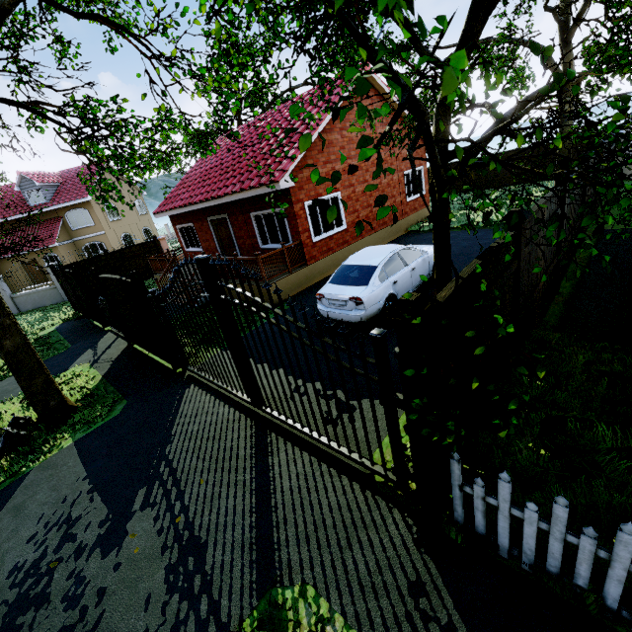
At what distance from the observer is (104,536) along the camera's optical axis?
4277mm

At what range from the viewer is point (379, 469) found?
400cm

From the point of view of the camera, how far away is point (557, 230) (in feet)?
21.7

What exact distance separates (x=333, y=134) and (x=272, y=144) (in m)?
2.37

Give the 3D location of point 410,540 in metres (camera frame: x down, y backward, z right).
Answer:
(2.39, -3.36, 1.00)

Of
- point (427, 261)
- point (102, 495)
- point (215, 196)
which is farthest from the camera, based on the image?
point (215, 196)

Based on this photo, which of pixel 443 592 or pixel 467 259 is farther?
pixel 467 259

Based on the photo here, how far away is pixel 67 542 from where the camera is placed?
14.3 ft

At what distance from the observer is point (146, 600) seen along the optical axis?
3439 mm

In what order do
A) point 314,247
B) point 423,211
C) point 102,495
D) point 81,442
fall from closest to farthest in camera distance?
point 102,495
point 81,442
point 314,247
point 423,211

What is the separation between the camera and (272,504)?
13.5ft

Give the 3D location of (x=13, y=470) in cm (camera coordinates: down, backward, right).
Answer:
(296, -606, -580)

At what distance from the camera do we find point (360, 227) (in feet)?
4.30

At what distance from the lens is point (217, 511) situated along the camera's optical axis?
4.20 meters

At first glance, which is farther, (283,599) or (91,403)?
(91,403)

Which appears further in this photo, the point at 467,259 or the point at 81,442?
the point at 467,259

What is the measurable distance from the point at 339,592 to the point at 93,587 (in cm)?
296

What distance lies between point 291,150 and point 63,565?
10.9 metres

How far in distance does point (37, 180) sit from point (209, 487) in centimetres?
3455

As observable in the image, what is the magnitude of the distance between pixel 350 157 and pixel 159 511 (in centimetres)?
1243

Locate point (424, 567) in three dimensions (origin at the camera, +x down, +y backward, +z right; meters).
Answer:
(2.48, -3.12, 1.07)

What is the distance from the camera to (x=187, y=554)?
3785 mm

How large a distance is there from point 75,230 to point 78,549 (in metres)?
32.9
